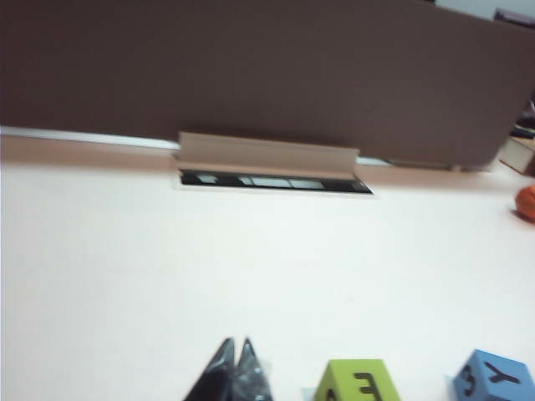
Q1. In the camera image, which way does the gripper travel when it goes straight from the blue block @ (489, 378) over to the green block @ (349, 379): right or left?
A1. Left.

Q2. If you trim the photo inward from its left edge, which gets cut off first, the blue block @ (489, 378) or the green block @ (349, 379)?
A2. The green block.

